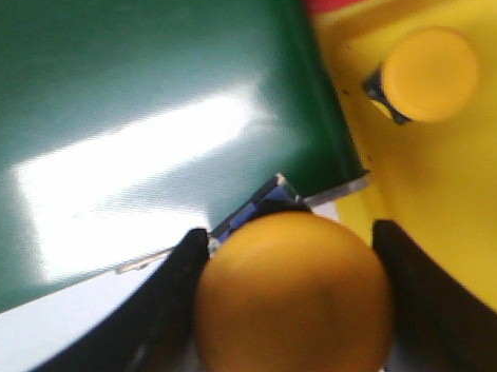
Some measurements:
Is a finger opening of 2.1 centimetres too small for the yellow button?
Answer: yes
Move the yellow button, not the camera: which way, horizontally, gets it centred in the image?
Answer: left
